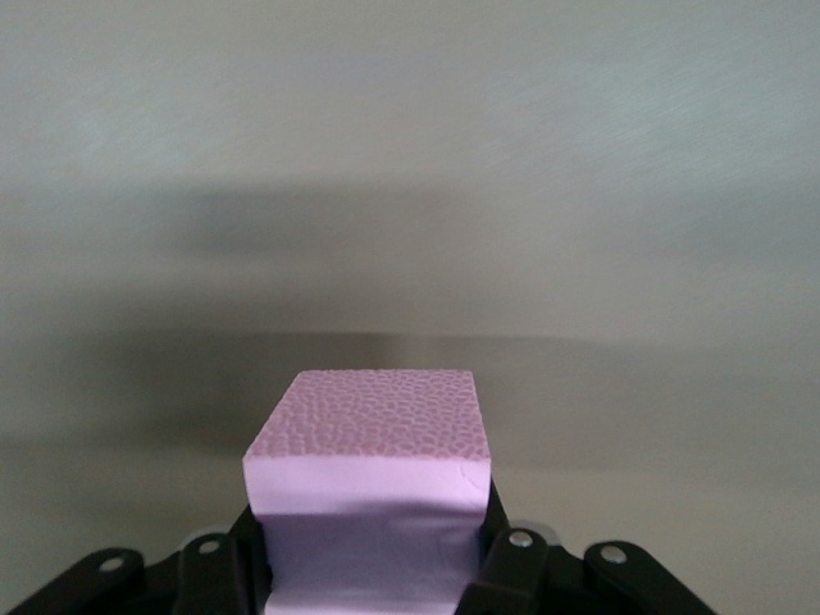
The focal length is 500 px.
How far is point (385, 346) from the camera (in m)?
0.239
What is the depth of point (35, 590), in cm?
29.2
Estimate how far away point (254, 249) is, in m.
0.231
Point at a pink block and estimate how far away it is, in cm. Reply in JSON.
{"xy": [368, 461], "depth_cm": 11.2}
